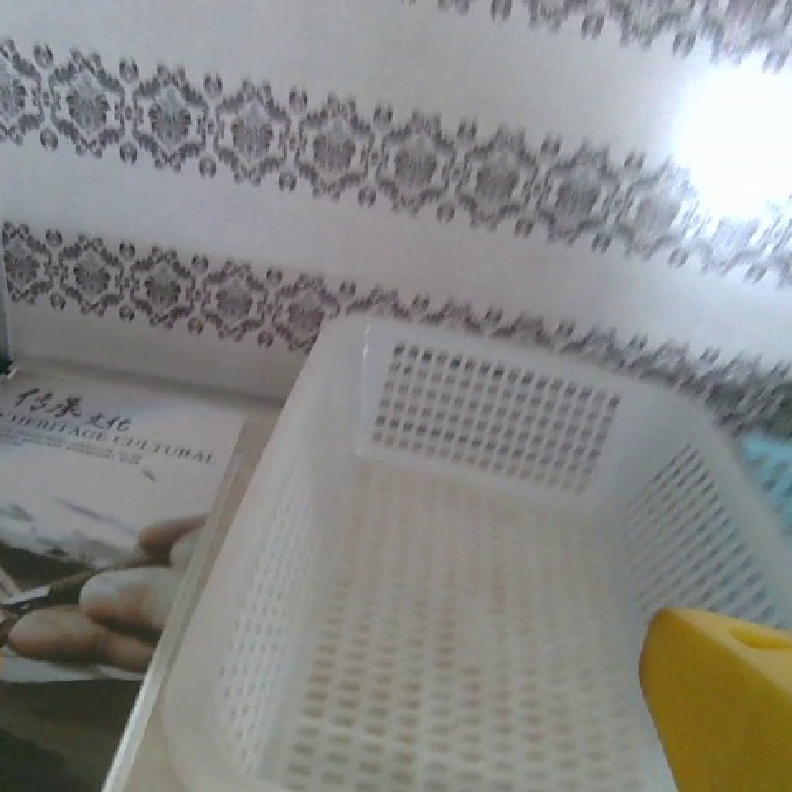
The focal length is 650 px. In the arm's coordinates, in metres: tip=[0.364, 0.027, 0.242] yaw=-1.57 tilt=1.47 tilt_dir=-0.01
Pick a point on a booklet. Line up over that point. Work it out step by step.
Booklet: at (43, 512)
Spot straight below the gripper: below the picture
Gap right in the picture: about -0.120 m
Gap up in the picture: about 0.208 m
Picture right, in the arm's axes = (cos(yaw), sin(yaw)) = (cos(-1.57), sin(-1.57)) = (0.001, -1.000)
Picture up, in the arm's axes = (-sin(yaw), cos(yaw)) = (1.000, 0.001)
Move = gap right * picture right + gap up * picture up = -0.120 * (0.001, -1.000) + 0.208 * (1.000, 0.001) = (0.208, 0.120) m
Target = tip + move = (0.364, 0.027) + (0.208, 0.120) = (0.572, 0.147) m
Distance to move = sqrt(0.208^2 + 0.120^2) = 0.240 m
Lined up before moving (within 0.02 m)? 0.240 >= 0.02, so no
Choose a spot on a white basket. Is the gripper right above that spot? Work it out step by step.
White basket: at (489, 611)
Spot straight below the gripper: below the picture
Gap right in the picture: about 0.142 m
Gap up in the picture: about 0.203 m
Picture right, in the arm's axes = (cos(yaw), sin(yaw)) = (cos(-1.57), sin(-1.57)) = (0.001, -1.000)
Picture up, in the arm's axes = (-sin(yaw), cos(yaw)) = (1.000, 0.001)
Move = gap right * picture right + gap up * picture up = 0.142 * (0.001, -1.000) + 0.203 * (1.000, 0.001) = (0.203, -0.142) m
Target = tip + move = (0.364, 0.027) + (0.203, -0.142) = (0.567, -0.115) m
Distance to move = sqrt(0.203^2 + (-0.142)^2) = 0.248 m
Lined up (within 0.02 m)? 0.248 >= 0.02, so no
